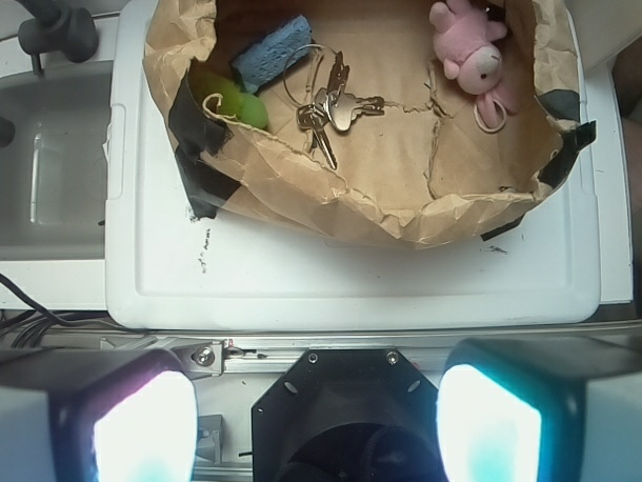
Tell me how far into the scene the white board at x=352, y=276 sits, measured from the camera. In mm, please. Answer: Depth: 279mm.
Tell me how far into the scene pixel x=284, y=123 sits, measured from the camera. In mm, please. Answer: Depth: 287mm.
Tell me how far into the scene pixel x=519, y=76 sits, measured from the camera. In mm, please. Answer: Depth: 268mm.
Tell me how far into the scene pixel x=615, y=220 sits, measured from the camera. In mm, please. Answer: Depth: 289mm.
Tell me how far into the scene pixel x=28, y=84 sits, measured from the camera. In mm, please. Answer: Depth: 304mm.
